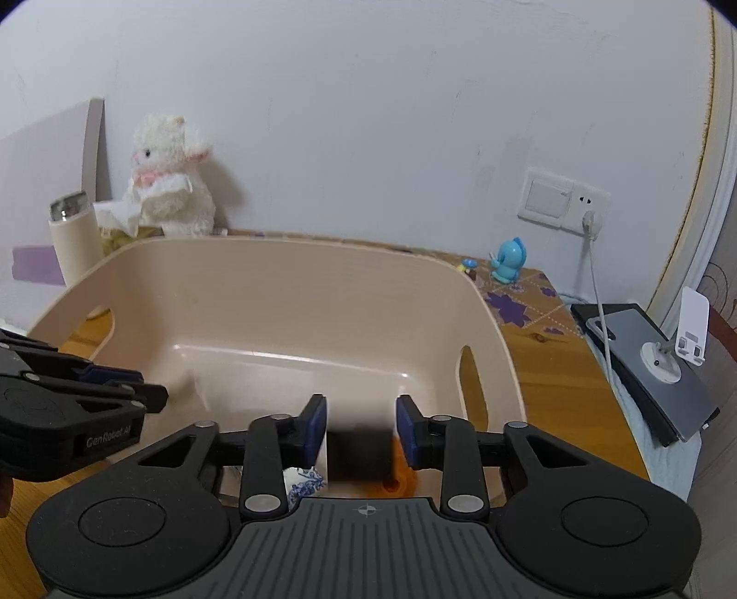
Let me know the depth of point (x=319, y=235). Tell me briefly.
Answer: Depth: 572 mm.
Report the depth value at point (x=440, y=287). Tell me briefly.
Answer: 261 mm, roughly.
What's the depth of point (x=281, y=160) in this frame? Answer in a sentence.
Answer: Its depth is about 497 mm.
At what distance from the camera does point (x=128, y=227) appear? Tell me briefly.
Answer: About 369 mm from the camera.
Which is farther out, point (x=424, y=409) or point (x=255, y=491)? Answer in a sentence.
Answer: That's point (x=424, y=409).
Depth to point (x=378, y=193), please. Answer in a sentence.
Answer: That's 521 mm.
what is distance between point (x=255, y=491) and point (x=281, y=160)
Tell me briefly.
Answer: Roughly 539 mm.
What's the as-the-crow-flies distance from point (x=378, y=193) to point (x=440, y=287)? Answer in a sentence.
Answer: I'd say 317 mm.
